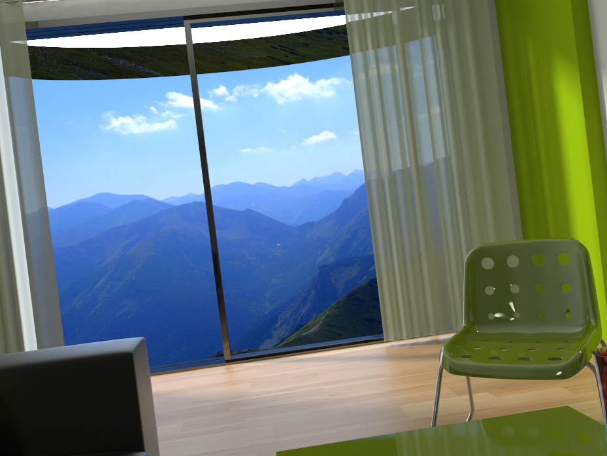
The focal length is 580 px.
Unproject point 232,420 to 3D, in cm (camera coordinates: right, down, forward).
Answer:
(-35, 94, 284)

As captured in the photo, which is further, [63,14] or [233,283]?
[233,283]

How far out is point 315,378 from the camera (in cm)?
342

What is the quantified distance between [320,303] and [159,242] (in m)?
3.01

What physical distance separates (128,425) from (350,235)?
8.64m

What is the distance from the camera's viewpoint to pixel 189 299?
1004 cm

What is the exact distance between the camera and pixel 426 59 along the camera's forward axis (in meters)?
4.07

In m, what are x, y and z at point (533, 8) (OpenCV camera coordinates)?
(1.48, -1.41, 3.75)

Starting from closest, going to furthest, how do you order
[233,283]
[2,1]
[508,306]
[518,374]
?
[518,374] < [508,306] < [2,1] < [233,283]

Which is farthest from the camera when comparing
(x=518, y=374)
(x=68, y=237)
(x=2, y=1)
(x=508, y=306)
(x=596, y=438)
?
(x=68, y=237)

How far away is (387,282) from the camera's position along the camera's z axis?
4003 mm

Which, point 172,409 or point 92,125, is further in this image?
point 92,125

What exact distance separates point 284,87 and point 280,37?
2.88 ft

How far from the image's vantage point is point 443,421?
2.52 meters

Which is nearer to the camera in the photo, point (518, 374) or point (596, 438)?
point (596, 438)

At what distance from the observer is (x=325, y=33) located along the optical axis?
10152mm

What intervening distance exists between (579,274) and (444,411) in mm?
930

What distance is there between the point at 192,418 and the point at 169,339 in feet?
23.9

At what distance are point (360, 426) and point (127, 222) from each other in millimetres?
7962

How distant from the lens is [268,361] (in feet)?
13.0

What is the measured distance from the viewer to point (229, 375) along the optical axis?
373cm

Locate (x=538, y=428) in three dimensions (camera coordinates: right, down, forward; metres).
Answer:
(0.59, 0.50, 1.47)

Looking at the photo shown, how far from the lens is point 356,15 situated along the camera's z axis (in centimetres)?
398
